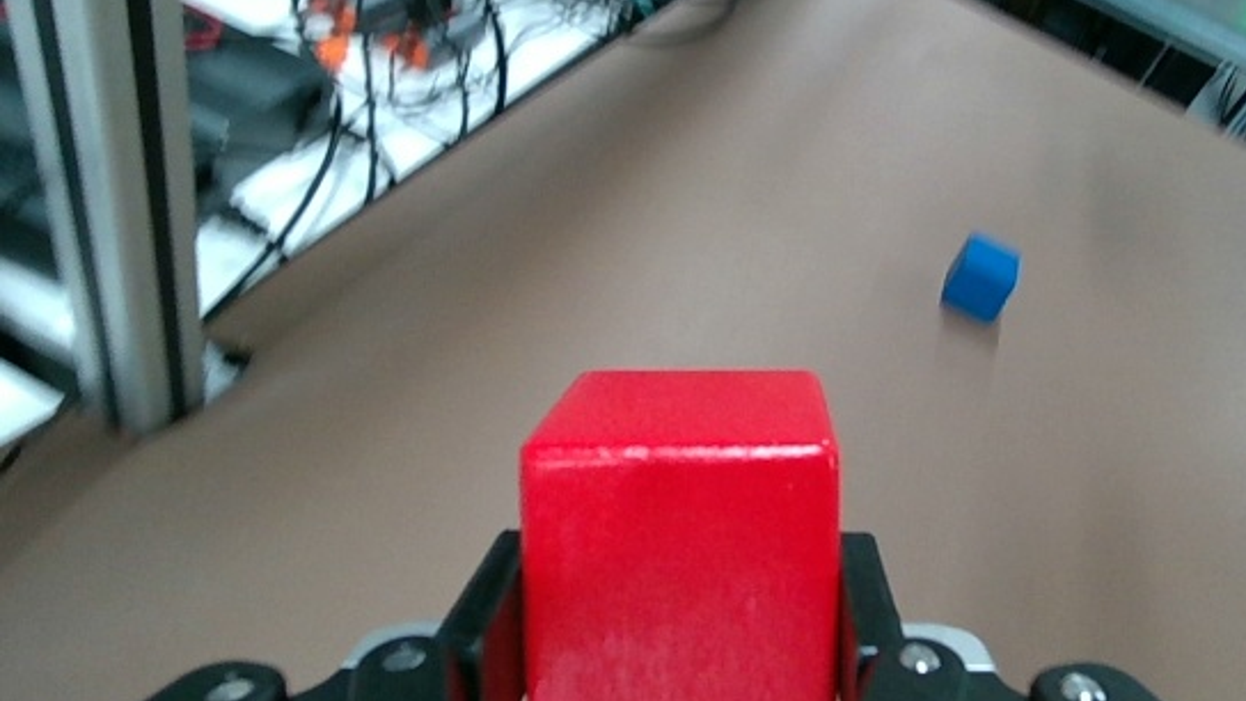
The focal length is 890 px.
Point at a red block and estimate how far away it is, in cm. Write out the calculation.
Pixel: (679, 553)
Opposite edges: (523, 556), (841, 556)
Apparent size = 841 - 523 = 318 px
Real size: about 4.9 cm
Distance from the camera = focal length * real size / apparent size = 890 * 4.9 / 318 = 13.7 cm
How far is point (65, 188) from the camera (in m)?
0.36
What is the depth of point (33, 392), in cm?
45.4
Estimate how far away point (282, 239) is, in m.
0.59
